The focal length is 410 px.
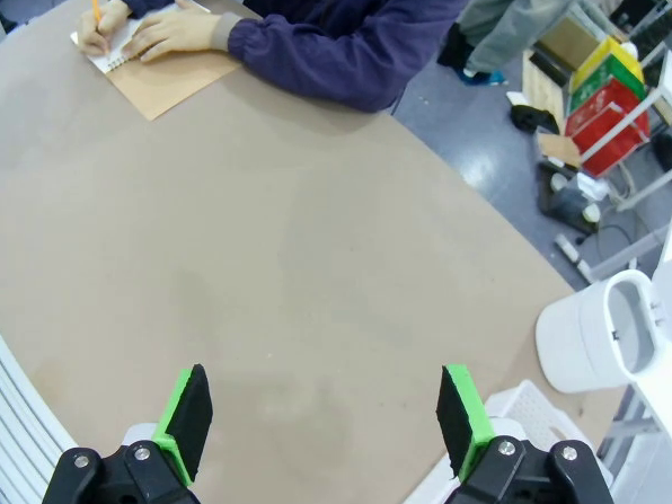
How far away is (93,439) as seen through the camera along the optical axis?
0.35 metres

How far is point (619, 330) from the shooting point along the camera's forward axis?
1.430 ft

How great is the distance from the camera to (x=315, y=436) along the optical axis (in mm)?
404

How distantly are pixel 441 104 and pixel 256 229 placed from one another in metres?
1.64

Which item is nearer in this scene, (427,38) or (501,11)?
(427,38)

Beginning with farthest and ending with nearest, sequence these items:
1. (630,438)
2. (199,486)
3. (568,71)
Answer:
(568,71)
(630,438)
(199,486)

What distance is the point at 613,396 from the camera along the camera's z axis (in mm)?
496

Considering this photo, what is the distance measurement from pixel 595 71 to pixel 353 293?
2.34 m

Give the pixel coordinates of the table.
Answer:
(286, 253)

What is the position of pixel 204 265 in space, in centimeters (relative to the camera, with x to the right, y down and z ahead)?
(-14.8, 1.5, 44.6)

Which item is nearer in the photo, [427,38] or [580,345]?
[580,345]

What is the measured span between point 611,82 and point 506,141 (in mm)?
715

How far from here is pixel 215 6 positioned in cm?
60.4

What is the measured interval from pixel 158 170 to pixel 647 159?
2.92 meters

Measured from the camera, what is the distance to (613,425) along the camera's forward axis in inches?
30.25

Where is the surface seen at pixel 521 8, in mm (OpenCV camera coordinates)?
(822, -1083, 1461)

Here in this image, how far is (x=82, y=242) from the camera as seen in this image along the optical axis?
0.42 metres

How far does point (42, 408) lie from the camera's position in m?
0.34
